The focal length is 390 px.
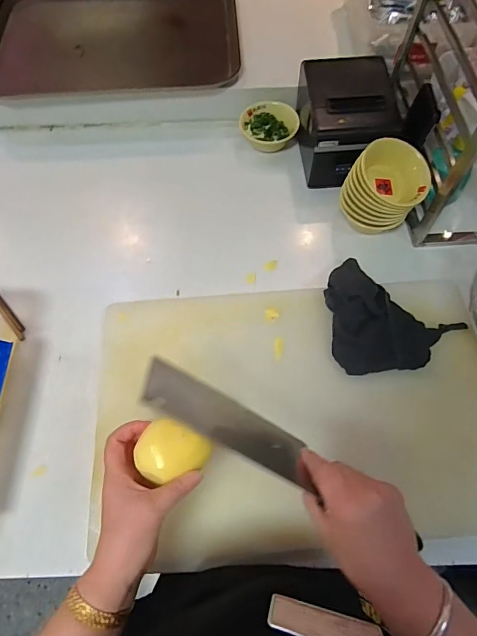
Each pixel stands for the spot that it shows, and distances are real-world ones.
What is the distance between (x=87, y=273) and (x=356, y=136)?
48.9 centimetres

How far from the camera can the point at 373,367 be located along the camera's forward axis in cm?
54.0

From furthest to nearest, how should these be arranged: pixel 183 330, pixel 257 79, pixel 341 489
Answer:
pixel 257 79 > pixel 183 330 > pixel 341 489

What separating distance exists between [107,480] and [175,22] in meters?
0.881

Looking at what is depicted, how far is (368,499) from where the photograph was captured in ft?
1.018

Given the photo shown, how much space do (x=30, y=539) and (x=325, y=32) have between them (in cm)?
99.6

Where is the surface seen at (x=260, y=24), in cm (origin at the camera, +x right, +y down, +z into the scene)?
(4.5, -59.1, 78.7)

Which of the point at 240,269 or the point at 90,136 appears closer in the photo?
the point at 240,269

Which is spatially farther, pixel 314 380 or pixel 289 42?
pixel 289 42

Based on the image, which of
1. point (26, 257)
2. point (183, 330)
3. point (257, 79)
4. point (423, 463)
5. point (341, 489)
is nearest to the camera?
point (341, 489)

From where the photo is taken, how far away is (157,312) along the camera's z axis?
0.599 m

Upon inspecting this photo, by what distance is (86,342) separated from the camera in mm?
596

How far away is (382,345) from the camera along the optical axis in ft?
1.765

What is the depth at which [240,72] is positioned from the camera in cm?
74.3

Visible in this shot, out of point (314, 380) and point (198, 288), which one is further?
point (198, 288)

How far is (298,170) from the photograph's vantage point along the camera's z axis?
72.5 cm

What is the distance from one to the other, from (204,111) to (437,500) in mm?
759

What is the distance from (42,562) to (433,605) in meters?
0.434

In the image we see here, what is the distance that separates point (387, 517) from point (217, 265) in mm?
453

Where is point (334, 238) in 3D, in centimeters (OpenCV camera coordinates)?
(16.5, -13.6, 66.9)

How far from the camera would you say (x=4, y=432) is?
54.5cm

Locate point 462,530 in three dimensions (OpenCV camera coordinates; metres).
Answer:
(0.278, 0.263, 0.484)

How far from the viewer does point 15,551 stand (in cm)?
48.1
